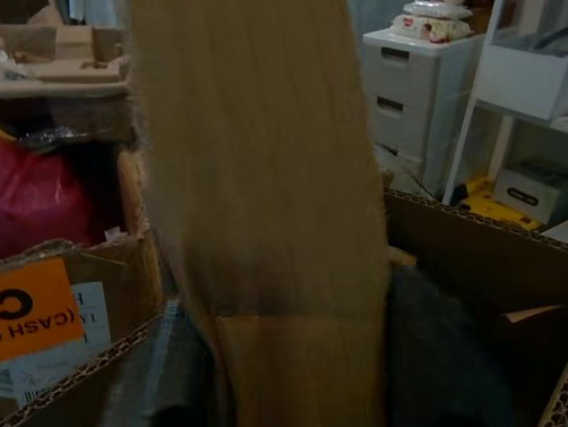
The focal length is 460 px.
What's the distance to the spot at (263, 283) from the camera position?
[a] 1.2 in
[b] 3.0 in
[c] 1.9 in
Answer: b
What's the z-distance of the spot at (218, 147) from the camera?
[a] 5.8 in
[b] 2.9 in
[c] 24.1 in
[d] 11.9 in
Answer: b
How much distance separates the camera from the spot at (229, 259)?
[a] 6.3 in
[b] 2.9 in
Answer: b
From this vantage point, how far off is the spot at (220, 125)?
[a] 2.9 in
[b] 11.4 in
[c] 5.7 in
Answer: a
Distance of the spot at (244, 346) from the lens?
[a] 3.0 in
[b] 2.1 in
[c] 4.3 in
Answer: a
